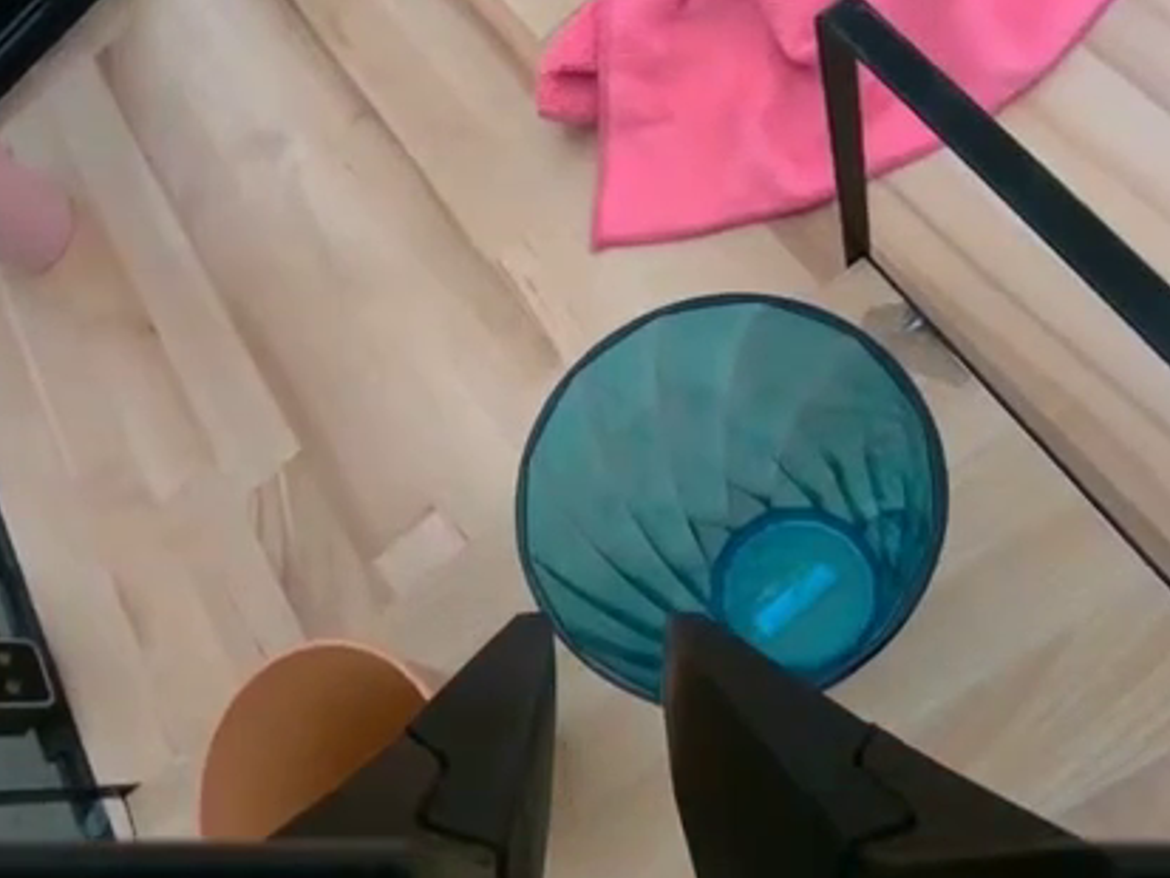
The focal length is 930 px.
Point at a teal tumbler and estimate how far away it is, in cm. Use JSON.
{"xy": [650, 485], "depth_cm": 22.1}
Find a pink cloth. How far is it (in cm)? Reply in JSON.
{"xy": [684, 58], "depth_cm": 45.1}
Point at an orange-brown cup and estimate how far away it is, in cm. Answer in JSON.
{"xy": [330, 700], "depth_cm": 29.4}
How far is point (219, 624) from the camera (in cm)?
48.2
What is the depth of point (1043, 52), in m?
0.39
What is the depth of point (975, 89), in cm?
39.4
